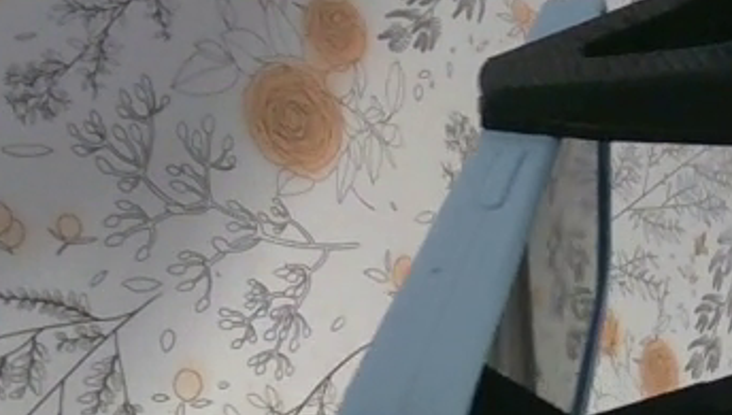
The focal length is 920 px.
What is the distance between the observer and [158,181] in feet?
0.870

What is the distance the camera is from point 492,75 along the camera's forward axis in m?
0.140

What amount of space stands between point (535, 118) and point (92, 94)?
0.531 ft

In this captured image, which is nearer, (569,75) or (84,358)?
(569,75)

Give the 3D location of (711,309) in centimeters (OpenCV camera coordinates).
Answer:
(15.9, 4.8, 43.7)

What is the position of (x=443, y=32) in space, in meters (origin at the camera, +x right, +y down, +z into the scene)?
(0.029, -0.066, 0.360)

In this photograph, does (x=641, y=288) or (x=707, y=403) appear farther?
(x=641, y=288)

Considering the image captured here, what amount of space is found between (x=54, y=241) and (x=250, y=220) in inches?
2.50

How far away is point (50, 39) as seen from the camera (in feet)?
0.831

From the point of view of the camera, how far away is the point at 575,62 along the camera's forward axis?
0.443ft

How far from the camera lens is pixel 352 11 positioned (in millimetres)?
331

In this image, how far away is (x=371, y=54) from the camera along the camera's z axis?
0.333 metres

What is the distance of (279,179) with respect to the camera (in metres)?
0.294

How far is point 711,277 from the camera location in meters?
0.443

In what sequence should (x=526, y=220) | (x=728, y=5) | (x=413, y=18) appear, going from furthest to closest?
(x=413, y=18) > (x=728, y=5) > (x=526, y=220)

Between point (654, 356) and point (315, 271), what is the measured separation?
0.180 meters

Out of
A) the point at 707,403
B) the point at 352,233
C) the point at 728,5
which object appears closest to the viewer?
the point at 728,5

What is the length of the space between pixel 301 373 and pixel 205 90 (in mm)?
92

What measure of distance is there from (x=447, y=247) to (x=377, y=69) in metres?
0.231

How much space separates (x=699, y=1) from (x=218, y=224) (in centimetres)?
16.5

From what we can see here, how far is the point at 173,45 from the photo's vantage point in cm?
27.9

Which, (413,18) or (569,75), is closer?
(569,75)

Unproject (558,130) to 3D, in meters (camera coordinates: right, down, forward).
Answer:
(0.026, -0.010, 0.132)
